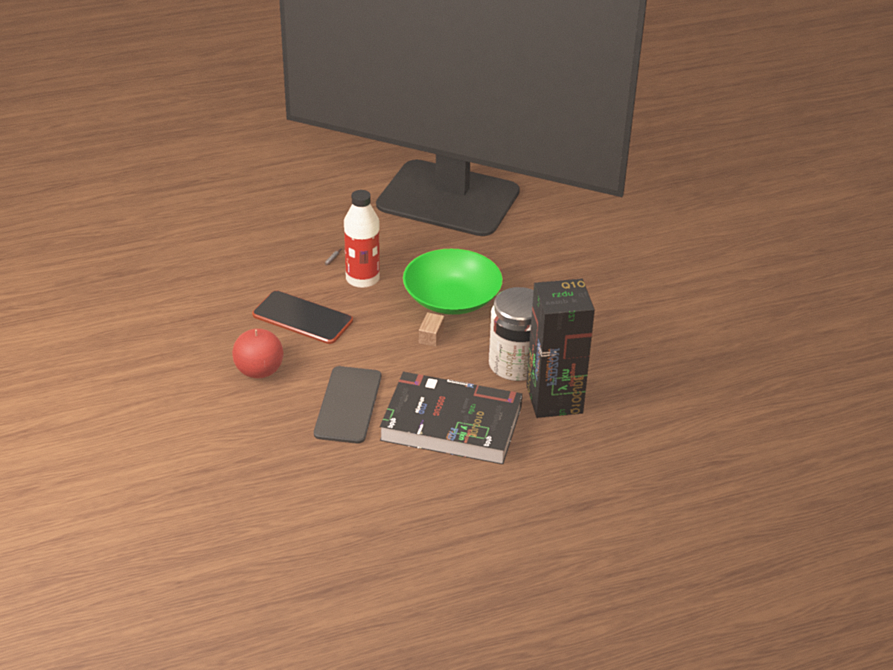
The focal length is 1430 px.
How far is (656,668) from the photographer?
173.3 cm

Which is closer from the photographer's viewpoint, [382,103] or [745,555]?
[745,555]

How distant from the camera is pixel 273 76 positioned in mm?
2814

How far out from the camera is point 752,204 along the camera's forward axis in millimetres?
2504

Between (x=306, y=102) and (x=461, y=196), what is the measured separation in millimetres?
315

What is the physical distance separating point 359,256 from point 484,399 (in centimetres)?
35.4

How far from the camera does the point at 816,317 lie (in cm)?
226.4

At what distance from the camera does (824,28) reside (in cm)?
301.4

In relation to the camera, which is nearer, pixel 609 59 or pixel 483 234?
pixel 609 59

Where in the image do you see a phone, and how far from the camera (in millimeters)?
[347, 405], 2072 millimeters

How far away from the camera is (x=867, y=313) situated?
2274mm

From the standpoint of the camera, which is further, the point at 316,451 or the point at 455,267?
the point at 455,267

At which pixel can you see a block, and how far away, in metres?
(431, 329), 2.179 metres

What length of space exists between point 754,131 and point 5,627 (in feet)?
5.375

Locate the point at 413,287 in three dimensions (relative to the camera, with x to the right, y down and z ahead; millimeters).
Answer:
(-53, -75, 2270)

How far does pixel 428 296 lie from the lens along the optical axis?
227.8 centimetres

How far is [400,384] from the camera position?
81.88 inches

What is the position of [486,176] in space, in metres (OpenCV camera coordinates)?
(0.071, -0.283, 2.538)

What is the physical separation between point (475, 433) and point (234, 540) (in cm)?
36.7
